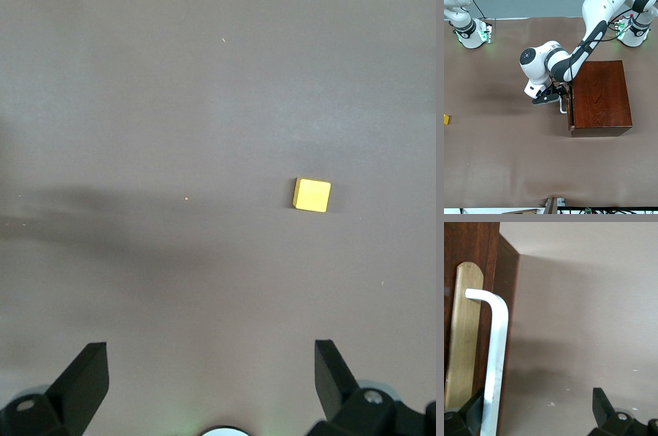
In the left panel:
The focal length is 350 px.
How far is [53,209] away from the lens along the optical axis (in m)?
0.669

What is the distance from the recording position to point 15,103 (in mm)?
641

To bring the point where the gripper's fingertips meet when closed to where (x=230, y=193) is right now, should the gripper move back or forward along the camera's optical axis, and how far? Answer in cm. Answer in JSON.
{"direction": "forward", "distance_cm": 46.8}

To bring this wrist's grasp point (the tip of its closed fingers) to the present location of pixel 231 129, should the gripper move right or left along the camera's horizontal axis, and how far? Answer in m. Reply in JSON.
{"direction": "right", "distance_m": 0.028}

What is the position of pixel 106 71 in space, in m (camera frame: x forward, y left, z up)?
(0.615, 0.192, 0.254)

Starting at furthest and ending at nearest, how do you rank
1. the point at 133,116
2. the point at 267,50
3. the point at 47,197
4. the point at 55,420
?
the point at 47,197 → the point at 133,116 → the point at 267,50 → the point at 55,420

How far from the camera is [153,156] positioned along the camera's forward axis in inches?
24.94

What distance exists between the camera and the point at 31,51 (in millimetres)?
621

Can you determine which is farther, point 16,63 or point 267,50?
point 16,63

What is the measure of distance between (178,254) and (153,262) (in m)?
0.051

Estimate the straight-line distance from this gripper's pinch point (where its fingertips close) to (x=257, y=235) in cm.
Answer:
48.3

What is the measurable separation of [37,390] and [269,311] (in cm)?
51.6

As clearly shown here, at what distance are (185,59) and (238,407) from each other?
2.198 feet

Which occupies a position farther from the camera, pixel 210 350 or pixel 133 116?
pixel 210 350

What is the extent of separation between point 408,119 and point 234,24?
332 millimetres

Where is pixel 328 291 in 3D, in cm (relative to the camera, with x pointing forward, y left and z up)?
(64.6, -20.6, -13.7)

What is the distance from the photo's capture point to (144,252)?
26.25 inches

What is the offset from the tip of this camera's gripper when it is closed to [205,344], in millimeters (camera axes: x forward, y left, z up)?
(525, 21, -188)

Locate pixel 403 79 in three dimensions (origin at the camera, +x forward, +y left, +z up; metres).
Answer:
(0.569, -0.309, 0.231)

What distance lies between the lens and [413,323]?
640 mm

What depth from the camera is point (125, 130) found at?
63.0 centimetres

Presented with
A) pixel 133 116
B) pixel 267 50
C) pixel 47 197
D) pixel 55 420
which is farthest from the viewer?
pixel 47 197

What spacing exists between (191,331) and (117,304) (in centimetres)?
15.2

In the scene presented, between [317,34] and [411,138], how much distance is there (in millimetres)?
237

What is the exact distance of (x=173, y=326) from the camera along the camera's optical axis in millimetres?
688

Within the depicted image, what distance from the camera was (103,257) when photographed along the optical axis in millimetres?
677

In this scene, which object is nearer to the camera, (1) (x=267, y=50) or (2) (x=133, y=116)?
(1) (x=267, y=50)
